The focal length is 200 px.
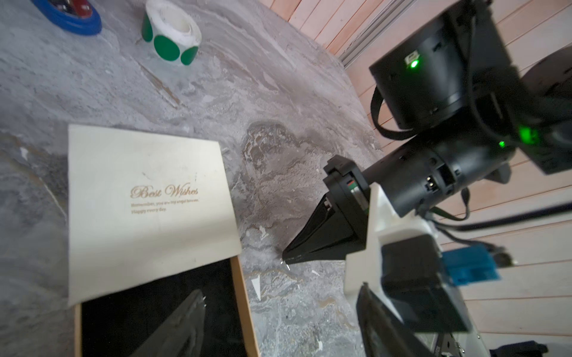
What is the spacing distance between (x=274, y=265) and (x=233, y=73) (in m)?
0.239

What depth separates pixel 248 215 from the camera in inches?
8.08

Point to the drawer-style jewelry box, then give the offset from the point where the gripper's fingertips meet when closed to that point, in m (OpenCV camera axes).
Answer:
(145, 198), offset (-0.082, -0.041, 0.026)

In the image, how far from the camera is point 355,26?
0.627 meters

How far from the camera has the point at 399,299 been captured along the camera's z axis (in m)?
0.090

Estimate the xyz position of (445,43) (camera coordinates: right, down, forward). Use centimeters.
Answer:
(10.1, -7.9, 12.2)

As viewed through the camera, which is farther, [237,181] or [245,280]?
[237,181]

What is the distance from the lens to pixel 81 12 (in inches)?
6.52

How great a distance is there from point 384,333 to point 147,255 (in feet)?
0.390

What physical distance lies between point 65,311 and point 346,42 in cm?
82.8

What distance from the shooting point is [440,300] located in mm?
83

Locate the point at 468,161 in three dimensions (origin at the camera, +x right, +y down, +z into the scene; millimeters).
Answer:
(137, -15, 146)

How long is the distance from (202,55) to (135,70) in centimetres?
9.0

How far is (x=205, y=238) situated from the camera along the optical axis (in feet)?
0.443

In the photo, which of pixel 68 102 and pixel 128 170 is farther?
pixel 68 102

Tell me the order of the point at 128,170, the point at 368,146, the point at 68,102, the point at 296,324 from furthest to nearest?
the point at 368,146 > the point at 296,324 > the point at 68,102 > the point at 128,170

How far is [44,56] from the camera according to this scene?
0.480 feet

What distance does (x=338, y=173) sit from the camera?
0.523 feet
